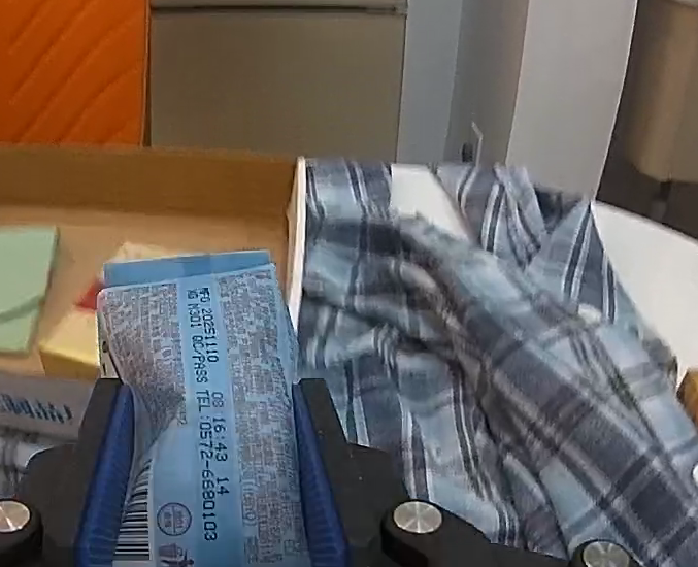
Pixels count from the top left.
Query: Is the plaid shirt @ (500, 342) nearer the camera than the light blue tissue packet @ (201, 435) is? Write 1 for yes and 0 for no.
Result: 0
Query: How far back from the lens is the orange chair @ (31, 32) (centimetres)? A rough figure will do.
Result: 58 cm
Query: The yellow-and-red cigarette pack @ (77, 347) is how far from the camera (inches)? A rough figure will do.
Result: 10 in
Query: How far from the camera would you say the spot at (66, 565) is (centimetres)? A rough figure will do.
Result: 7 cm
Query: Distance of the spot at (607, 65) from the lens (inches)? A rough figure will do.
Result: 45 in
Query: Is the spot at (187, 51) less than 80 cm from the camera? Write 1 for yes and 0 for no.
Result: 0
